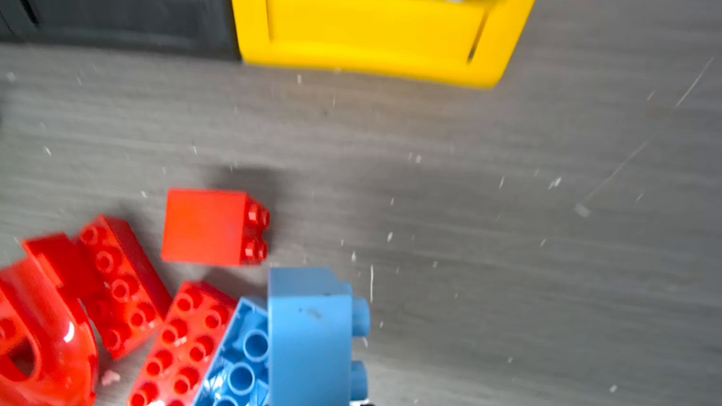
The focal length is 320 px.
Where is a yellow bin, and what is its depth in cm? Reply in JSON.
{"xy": [316, 25], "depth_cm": 13.7}
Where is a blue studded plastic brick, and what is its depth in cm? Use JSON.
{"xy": [319, 315], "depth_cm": 7.1}
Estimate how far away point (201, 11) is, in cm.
14.0
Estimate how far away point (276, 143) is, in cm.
17.8
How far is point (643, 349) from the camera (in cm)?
14.9
